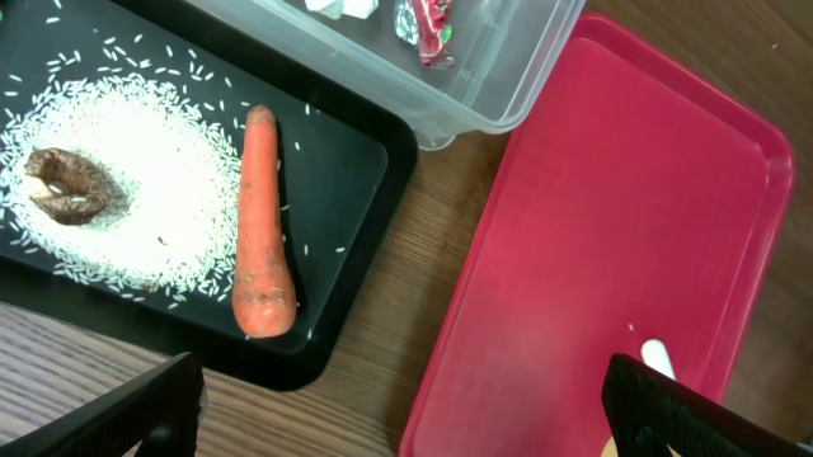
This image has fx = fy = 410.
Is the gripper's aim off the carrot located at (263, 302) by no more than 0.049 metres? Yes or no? no
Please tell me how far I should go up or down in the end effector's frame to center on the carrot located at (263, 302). Go 7.5 centimetres down.
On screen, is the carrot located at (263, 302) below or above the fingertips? In the picture, the carrot located at (263, 302) is above the fingertips.
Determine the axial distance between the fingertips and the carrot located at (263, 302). 13.0 centimetres more.
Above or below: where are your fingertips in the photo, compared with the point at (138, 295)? In the photo, the fingertips are below the point at (138, 295).
